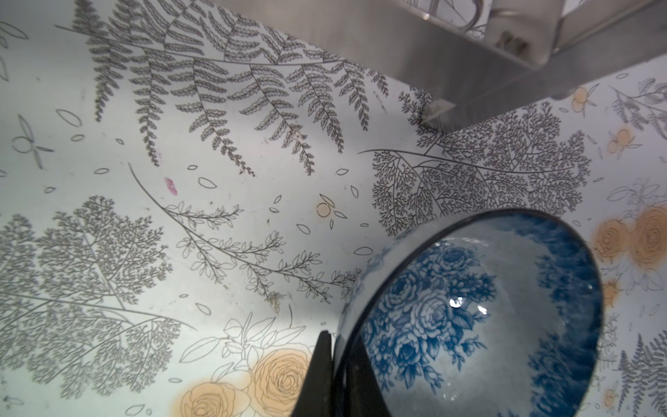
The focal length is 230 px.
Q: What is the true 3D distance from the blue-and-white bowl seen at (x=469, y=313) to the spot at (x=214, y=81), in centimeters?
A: approx. 17.0 cm
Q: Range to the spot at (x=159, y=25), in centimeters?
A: approx. 10.4 cm
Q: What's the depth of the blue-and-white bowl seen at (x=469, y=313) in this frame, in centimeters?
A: approx. 12.6 cm
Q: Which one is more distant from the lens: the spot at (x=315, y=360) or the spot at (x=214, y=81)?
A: the spot at (x=214, y=81)
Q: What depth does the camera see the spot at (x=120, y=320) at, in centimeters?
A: approx. 11.0 cm
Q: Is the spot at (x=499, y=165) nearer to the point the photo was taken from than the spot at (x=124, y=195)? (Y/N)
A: N
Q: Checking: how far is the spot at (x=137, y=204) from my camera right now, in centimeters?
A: approx. 10.8 cm
